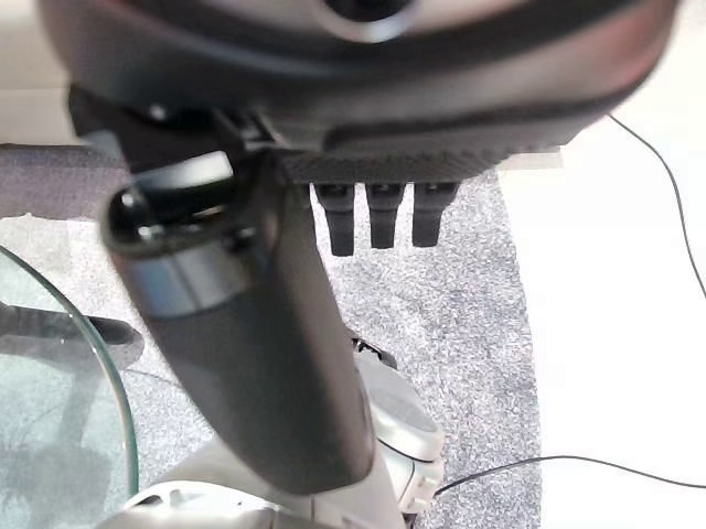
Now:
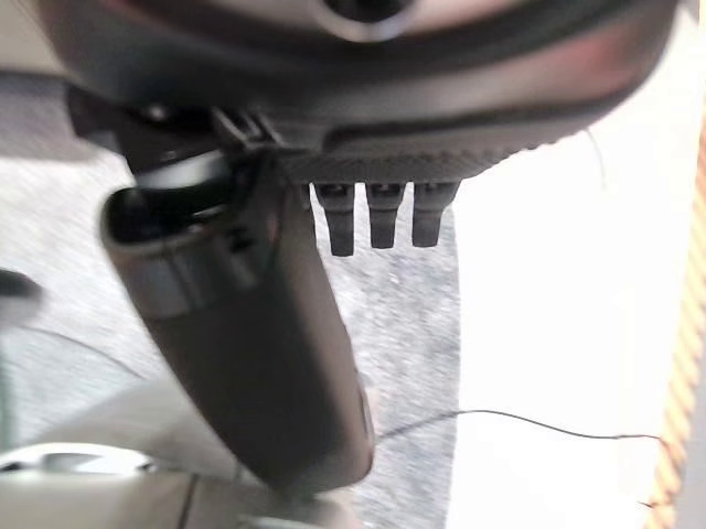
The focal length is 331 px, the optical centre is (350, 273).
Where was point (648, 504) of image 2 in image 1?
out of view
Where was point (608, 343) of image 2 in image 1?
out of view
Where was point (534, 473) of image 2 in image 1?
[634, 528]
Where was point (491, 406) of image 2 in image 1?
[576, 450]
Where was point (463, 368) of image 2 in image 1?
[540, 408]
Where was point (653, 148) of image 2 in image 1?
out of view
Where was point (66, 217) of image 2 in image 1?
hidden
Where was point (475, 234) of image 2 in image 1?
[539, 262]
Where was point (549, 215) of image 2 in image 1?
[622, 237]
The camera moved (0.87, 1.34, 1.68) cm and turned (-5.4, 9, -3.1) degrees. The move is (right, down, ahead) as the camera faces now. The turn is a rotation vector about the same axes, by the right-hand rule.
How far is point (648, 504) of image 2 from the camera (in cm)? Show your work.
In image 1: out of view, so can't triangulate
Depth ≈ 64.7 cm
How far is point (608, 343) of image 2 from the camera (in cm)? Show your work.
In image 1: out of view, so can't triangulate
Depth ≈ 69.0 cm
